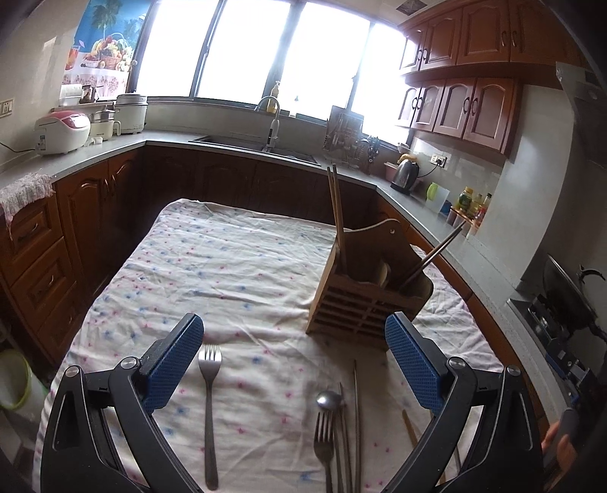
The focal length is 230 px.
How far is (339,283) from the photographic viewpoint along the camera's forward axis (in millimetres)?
286

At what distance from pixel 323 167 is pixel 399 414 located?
4.328ft

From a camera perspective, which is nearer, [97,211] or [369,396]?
[369,396]

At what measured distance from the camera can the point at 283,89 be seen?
158.7 cm

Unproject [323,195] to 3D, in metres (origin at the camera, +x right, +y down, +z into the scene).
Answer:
(0.183, -0.311, 1.344)

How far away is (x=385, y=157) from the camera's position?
1.697 metres

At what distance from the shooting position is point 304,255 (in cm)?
52.0

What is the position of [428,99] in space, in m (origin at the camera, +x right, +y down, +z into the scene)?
(0.952, -1.043, 1.175)

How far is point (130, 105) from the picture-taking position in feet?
3.579

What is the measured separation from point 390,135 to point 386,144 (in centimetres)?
11.8

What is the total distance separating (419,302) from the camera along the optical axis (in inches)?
11.05

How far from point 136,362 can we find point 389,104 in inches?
89.73

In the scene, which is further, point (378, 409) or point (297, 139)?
point (297, 139)

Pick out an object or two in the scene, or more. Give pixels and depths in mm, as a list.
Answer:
- floral cloth (227, 258): 443 mm
- wooden holder (364, 303): 295 mm
- lone fork (209, 398): 213 mm
- wooden chopstick (409, 422): 222 mm

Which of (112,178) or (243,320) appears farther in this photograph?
(112,178)

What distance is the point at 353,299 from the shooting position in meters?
0.295

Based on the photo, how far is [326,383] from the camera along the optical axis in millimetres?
267

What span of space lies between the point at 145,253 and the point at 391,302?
0.426m
